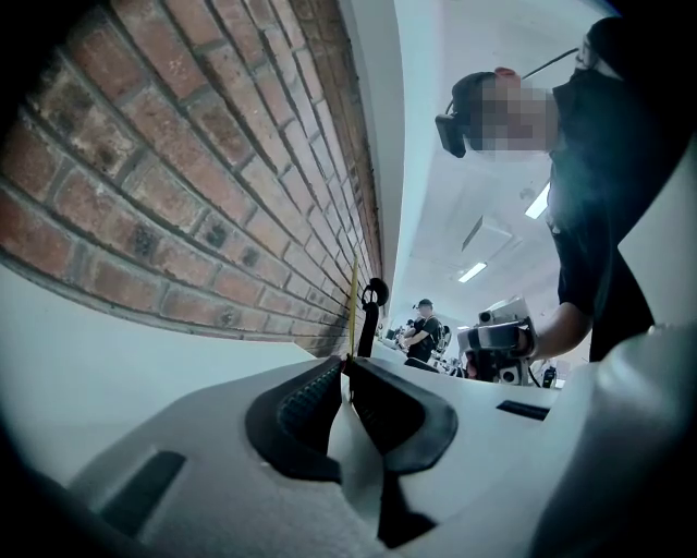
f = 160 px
Range to point (x=482, y=298)? Use a full sentence. Point (x=482, y=298) has a depth from the camera of 160.1 inches.
What depth would a depth sensor at the camera report for point (x=210, y=341)? Use a full sentence. From where the picture was taken, point (x=210, y=341) is about 9.2 inches away.
Work out how far point (x=231, y=291) is from point (x=225, y=257). Use a full sentence. The 3D distance between point (x=231, y=291) and point (x=225, y=257) comes to 2.6 inches.
how far away is point (x=210, y=341) from point (x=337, y=240)
Use a full sentence. The distance separating point (x=337, y=240) and point (x=210, y=341) is roughly 18.4 inches.
From this vantage point, how far off is point (x=426, y=281)? Use a full sentence. From the lens, point (x=426, y=281) is about 191.5 inches away.
How far does point (x=426, y=281) sit from point (x=482, y=298)? Use a full sentence. Going straight from point (x=482, y=298) to point (x=426, y=281) covers 71.1 inches.
How much deeper does point (x=367, y=293) sit in the image than point (x=225, y=257)? Use a full sentence. Along the optical axis, point (x=367, y=293) is offset behind point (x=225, y=257) by 30.7 inches.
How much extra distance from the camera does point (x=337, y=240) have compared with point (x=231, y=291)? Use a full sentence. How much farther point (x=337, y=240) is than point (x=231, y=291) from the camera: 12.3 inches.
